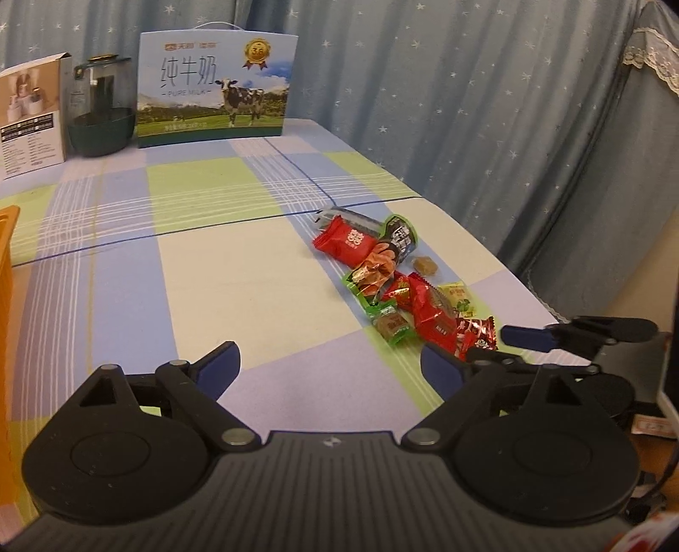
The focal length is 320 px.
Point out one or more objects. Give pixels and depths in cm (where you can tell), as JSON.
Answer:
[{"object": "white box", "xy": [29, 119]}, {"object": "dark jar", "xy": [99, 114], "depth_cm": 36.8}, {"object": "milk carton box", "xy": [216, 85], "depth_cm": 44.5}]

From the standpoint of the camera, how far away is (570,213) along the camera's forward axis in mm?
967

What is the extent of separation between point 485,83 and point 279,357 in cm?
99.9

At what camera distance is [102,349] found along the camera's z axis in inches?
7.26

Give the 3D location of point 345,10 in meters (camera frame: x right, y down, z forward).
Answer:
(0.033, -0.621, 0.577)

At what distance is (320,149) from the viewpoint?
1.820 feet

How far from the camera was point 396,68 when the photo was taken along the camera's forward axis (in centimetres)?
69.9

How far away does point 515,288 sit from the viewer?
35.5cm

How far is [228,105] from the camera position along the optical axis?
0.482 m

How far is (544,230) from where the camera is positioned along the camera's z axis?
3.688 ft

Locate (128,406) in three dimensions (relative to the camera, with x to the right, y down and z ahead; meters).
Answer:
(-0.051, 0.035, 0.062)

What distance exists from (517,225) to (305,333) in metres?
1.215

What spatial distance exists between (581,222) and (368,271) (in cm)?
108.1

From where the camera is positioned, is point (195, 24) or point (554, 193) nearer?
point (195, 24)

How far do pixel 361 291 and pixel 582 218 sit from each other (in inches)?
42.93

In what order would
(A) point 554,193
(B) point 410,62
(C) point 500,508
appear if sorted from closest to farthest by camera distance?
(C) point 500,508, (B) point 410,62, (A) point 554,193

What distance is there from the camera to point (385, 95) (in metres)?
0.750

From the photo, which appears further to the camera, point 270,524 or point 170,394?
point 170,394
